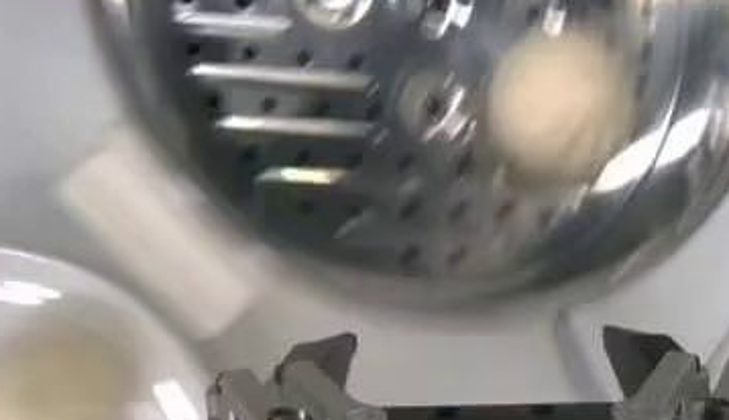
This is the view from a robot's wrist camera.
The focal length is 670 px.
pixel <210, 127> distance to camera = 12.6 inches
depth of pixel <196, 259> = 10.6 inches
estimated depth of pixel <540, 233> = 12.7 inches
nearer item, pixel <131, 119> vs pixel <267, 153> = Pixel <131, 119>
pixel <530, 9> depth (from camera) = 13.2 inches
